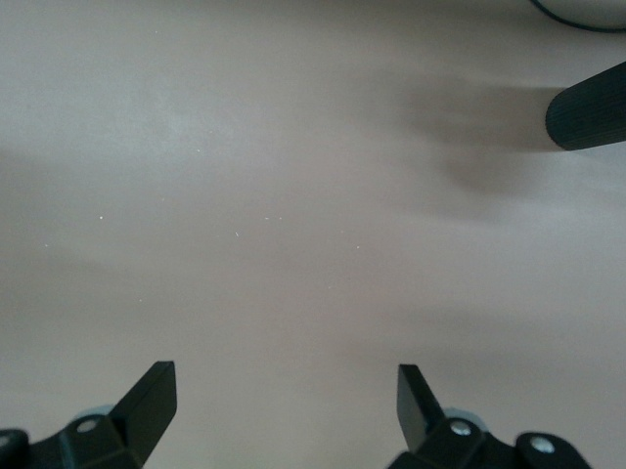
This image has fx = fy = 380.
Q: Please tell me the depth of the surface at (447,117) as seen from the camera.
A: About 58.7cm.
Q: Is the surface at (497,344) in excess of 45cm from the lens?
A: Yes.
Q: How far back from the lens is the surface at (348,415)?
A: 62.9cm from the camera.
Q: how about the surface at (42,196), is it farther than 110cm from the camera
A: No.
Q: Please tell me the depth of the surface at (367,259) as seen from the camera.
A: That's 60.7cm.
Q: Judge whether the surface at (577,303) lies more than 25cm away from the camera.
A: Yes.
Q: Say the depth of the surface at (301,345).
A: 62.0cm or so.
